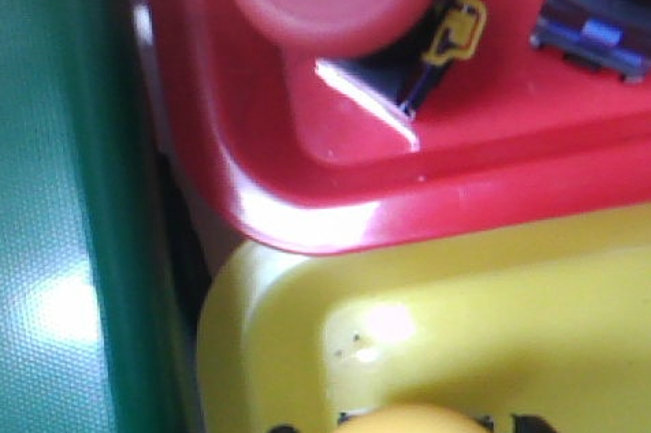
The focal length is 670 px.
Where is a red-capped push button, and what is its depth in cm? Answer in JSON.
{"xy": [317, 17], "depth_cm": 11.0}
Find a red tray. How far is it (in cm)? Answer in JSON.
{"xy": [524, 137], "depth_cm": 18.2}
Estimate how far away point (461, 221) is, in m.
0.158
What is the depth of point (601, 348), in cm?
18.7
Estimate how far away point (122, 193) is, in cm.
12.9
